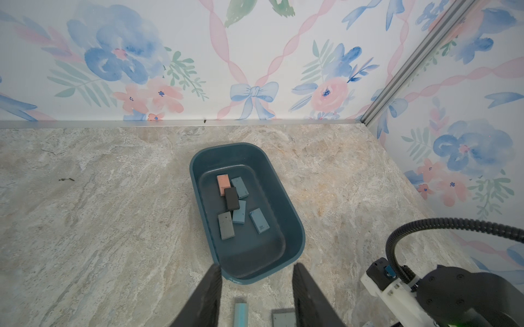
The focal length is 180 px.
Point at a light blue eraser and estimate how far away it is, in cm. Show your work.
Location: (239, 214)
Endpoints: (238, 223), (240, 200)
Size in the image = sqrt((240 - 238)^2 + (223 - 200)^2) = 23 px
Real size ≈ 4.4 cm
Distance = focal length * real size / size in the image = 180 * 4.4 / 23 = 34.4 cm
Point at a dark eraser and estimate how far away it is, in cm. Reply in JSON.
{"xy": [232, 198], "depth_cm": 37.2}
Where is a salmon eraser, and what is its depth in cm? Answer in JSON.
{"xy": [222, 178], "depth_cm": 40.3}
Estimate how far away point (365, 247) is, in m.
0.41
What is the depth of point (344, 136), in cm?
63.8
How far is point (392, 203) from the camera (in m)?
0.51
